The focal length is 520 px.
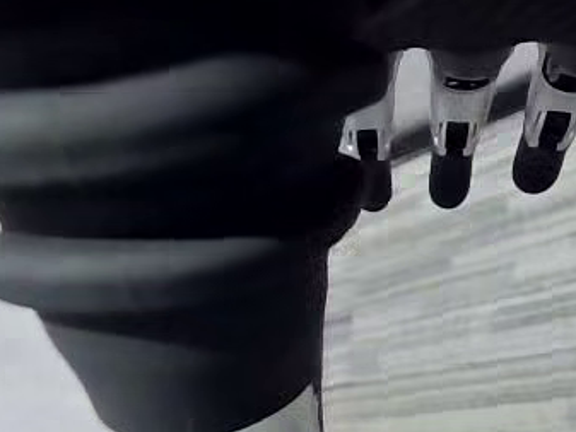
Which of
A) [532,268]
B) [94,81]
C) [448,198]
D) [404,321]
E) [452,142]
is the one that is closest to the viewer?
[94,81]

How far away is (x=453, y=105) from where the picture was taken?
5.30 inches

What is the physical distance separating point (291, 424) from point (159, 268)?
0.027 meters

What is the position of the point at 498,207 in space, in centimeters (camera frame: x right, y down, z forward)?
(33.4, -1.7, 79.5)

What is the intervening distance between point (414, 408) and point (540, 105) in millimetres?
703

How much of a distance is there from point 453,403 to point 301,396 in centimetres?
71.7

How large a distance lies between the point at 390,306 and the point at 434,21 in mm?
829

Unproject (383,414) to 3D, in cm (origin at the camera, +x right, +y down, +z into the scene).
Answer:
(15.0, 31.5, 77.6)

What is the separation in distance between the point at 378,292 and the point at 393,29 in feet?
2.827

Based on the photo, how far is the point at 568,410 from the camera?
0.574m

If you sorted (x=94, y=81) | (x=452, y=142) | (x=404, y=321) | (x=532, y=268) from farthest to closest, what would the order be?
1. (x=404, y=321)
2. (x=532, y=268)
3. (x=452, y=142)
4. (x=94, y=81)

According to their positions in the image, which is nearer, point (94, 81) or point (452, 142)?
point (94, 81)

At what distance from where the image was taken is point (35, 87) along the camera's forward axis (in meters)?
0.050

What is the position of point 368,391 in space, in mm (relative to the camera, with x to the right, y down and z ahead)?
(130, 291, 816)

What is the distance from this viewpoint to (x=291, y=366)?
6.1 cm

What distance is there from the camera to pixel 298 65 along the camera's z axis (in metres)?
0.052

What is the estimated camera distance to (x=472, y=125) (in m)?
0.148

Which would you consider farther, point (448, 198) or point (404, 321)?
point (404, 321)

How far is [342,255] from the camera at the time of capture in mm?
1014

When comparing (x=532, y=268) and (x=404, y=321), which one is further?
(x=404, y=321)

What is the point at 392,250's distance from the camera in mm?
920

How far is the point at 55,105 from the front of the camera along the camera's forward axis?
0.163ft
